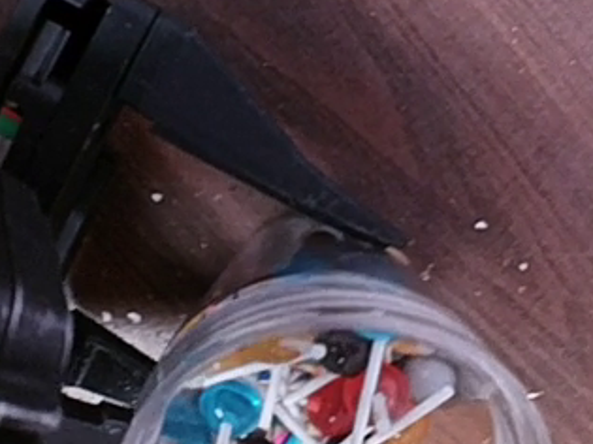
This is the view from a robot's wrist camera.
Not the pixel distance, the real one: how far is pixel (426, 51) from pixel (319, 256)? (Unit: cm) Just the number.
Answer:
10.4
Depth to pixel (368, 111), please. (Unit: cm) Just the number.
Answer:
20.8
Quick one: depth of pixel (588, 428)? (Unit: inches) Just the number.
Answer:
8.5
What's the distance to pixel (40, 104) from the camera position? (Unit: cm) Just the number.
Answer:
11.4
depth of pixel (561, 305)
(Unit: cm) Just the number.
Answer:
21.3
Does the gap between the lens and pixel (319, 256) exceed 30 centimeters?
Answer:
No.
